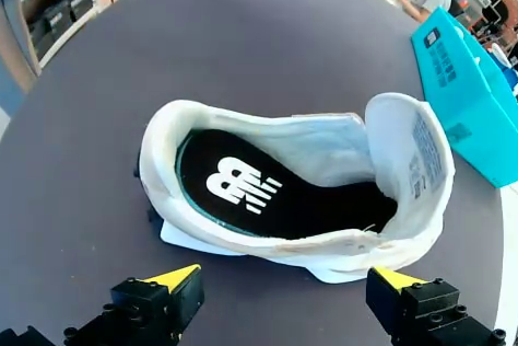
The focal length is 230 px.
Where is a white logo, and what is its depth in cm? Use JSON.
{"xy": [238, 180], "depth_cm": 14.2}
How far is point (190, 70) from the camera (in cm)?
23.6
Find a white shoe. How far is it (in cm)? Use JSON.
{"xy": [269, 206], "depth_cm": 15.2}
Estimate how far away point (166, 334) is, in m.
0.062
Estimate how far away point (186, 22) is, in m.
0.260
